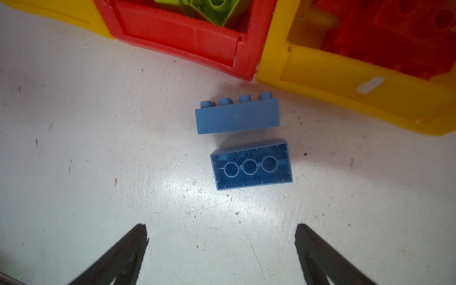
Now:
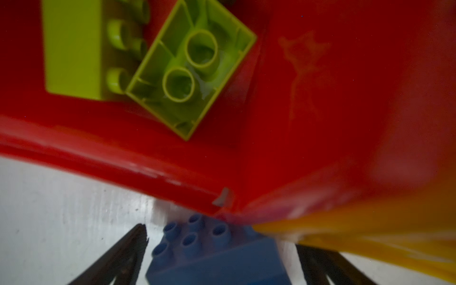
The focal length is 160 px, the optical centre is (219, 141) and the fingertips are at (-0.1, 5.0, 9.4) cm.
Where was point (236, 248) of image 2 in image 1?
[253, 101]
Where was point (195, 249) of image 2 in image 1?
[228, 100]
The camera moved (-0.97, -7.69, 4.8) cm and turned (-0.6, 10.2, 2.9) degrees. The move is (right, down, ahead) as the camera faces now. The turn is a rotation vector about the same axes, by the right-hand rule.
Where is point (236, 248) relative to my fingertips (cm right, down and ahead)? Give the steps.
In image 1: (253, 101)
Lens distortion: small
Corrected for the turn = (253, 101) rotated by (0.6, -10.2, -2.9) degrees = (222, 99)
Parallax in y = 99 - 248 = -149 px
Pixels from centre = 99 - 141 = -42 px
Depth = (focal length * move down - pixels from centre * move ahead) / parallax = (160 * (-7.69) - (-42) * 4.8) / (-149) = (-1230.4 - (-201.6)) / (-149) = -1028.8 / (-149) = 6.9 cm
Right of the camera: about 0.8 cm
Down from the camera: about 4.3 cm
From the fingertips = (right, down, depth) - fingertips = (0.8, 4.3, 6.9) - (-0.1, 5.0, 9.4) = (0.9, -0.7, -2.5) cm
Would closing now pinch that exact spot? maybe
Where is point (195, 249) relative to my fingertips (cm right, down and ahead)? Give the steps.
In image 1: (228, 100)
Lens distortion: small, but non-square pixels can throw off triangulation
Depth: about 7.7 cm
Right of the camera: about -1.1 cm
Down from the camera: about 4.8 cm
From the fingertips = (right, down, depth) - fingertips = (-1.1, 4.8, 7.7) - (-0.1, 5.0, 9.4) = (-1.0, -0.2, -1.7) cm
Would closing now pinch that exact spot? maybe
